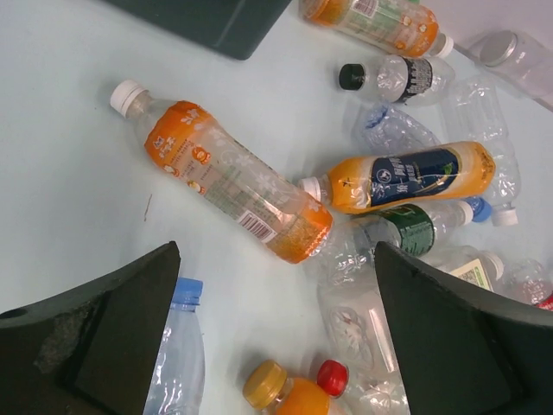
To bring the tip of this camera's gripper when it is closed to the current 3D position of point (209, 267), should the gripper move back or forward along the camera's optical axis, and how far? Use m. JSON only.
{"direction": "forward", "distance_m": 0.167}

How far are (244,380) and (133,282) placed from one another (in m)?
0.248

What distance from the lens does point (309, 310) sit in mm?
353

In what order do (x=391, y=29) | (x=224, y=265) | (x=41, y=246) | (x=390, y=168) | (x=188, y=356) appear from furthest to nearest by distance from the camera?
(x=391, y=29)
(x=390, y=168)
(x=224, y=265)
(x=188, y=356)
(x=41, y=246)

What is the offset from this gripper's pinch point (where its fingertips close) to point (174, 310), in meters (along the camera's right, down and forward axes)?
(-0.090, 0.070, 0.144)

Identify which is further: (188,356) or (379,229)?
(379,229)

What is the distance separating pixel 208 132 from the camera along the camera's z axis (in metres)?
0.278

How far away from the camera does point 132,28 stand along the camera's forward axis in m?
0.326

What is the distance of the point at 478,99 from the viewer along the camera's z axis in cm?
48.9

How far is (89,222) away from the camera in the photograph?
28.0cm

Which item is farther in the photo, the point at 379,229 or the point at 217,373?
the point at 379,229

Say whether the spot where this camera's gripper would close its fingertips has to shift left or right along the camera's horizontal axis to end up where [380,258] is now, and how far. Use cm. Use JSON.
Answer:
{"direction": "right", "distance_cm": 4.4}

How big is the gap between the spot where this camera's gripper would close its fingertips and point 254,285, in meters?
0.193

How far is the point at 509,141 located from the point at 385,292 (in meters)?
0.448

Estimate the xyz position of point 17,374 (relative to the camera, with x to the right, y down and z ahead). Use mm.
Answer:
(-47, 30, 60)

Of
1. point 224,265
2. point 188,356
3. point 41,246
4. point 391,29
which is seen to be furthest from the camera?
point 391,29

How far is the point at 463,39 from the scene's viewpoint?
1.859 feet

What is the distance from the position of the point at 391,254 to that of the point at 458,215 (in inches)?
13.27

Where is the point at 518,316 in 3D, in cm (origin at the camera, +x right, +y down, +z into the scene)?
(4.9, 2.2, 6.9)

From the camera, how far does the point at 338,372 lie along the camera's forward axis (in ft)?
1.053

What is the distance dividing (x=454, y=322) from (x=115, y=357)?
0.296ft

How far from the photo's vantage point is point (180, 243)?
1.014 ft

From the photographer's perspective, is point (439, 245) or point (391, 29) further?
point (391, 29)

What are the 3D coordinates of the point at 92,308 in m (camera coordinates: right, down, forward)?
(-0.046, 0.024, 0.082)

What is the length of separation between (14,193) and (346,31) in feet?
1.317

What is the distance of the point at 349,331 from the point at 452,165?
0.683 ft

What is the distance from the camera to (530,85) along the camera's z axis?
586mm
